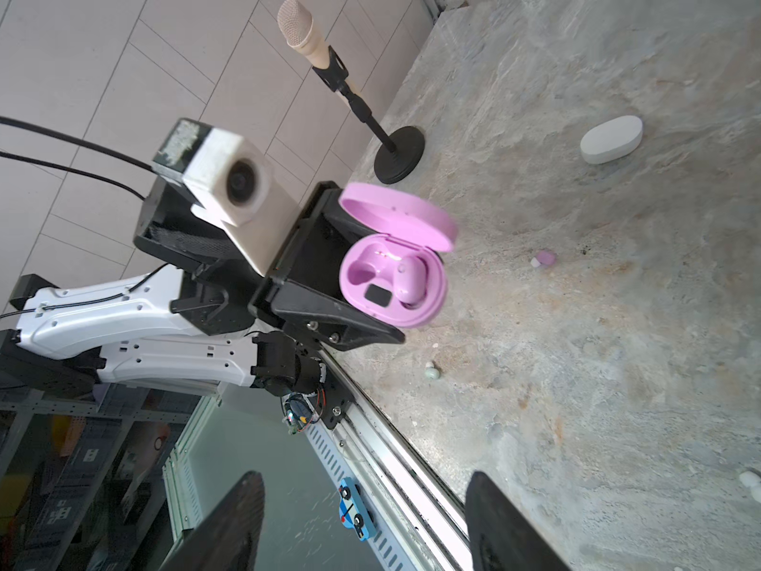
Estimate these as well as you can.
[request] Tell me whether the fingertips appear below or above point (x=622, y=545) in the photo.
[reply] The fingertips appear above point (x=622, y=545) in the photo.
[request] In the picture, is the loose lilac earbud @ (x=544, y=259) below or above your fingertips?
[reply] In the picture, the loose lilac earbud @ (x=544, y=259) is above the fingertips.
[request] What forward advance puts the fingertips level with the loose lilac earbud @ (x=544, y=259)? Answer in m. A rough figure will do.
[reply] The loose lilac earbud @ (x=544, y=259): 0.32 meters.
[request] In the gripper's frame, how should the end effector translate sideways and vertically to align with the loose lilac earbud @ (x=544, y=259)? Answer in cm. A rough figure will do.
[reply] The alignment correction needed for the loose lilac earbud @ (x=544, y=259) in gripper coordinates is 23 centimeters right and 5 centimeters down.
